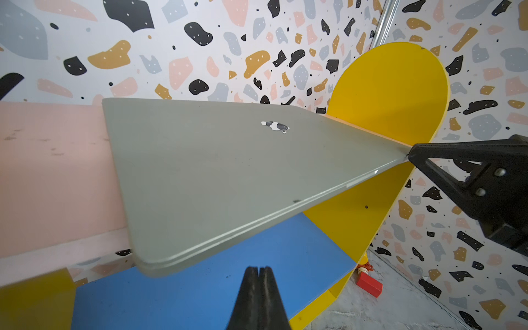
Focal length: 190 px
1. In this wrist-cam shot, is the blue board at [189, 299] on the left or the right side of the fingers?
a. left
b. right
a
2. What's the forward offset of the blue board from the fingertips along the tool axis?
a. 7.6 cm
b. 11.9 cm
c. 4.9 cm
b
